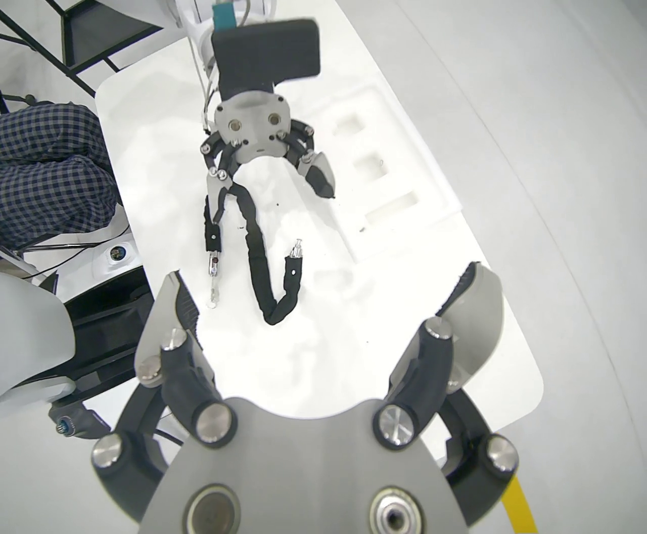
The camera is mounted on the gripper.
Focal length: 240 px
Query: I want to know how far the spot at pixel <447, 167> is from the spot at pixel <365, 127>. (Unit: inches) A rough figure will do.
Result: 34 in.
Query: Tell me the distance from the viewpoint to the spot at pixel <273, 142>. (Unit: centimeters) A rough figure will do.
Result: 24 cm.
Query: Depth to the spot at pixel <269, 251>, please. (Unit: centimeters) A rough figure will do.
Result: 46 cm.
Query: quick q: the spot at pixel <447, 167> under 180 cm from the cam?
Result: Yes.
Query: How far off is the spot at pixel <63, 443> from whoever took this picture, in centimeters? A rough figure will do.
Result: 105 cm.
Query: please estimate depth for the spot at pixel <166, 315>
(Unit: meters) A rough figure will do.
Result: 0.09 m.
